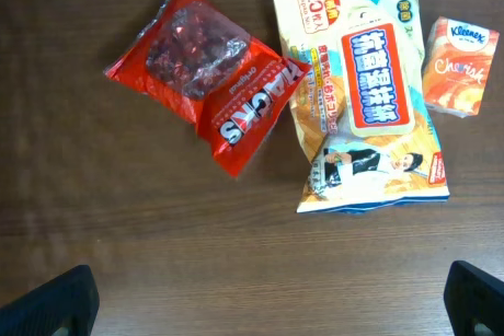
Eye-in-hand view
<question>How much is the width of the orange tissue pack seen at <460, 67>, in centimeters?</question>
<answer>~5.4 centimeters</answer>
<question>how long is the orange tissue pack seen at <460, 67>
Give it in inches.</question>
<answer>~3.1 inches</answer>
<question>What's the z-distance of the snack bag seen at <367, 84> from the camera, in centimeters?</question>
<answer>~29.1 centimeters</answer>
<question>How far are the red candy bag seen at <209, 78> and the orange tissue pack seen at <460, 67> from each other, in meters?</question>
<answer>~0.213 meters</answer>
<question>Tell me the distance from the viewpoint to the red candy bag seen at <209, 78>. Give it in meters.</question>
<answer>~0.303 meters</answer>
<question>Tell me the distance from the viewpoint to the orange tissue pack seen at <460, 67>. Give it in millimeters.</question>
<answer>~299 millimeters</answer>
